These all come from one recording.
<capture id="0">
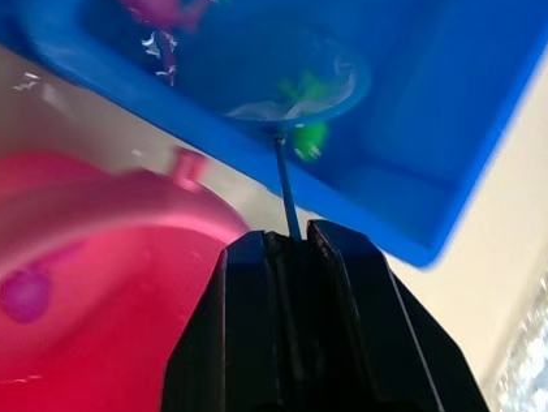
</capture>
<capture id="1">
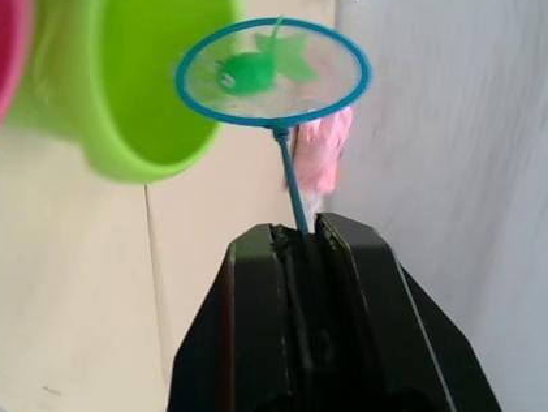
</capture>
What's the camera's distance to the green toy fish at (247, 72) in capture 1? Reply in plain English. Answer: Roughly 8.5 in from the viewpoint.
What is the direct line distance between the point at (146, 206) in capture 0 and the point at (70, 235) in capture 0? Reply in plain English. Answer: Around 0.8 in, point to point.
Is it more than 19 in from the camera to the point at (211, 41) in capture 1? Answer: no
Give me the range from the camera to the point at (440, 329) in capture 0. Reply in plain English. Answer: That's 2.6 in.
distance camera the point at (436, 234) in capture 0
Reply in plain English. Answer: Roughly 8.5 in from the viewpoint.
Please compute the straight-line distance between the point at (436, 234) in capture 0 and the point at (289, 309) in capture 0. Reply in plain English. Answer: Estimated: 6.3 in.
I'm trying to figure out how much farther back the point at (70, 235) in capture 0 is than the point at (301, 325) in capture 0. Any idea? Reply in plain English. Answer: Something like 1.6 in.
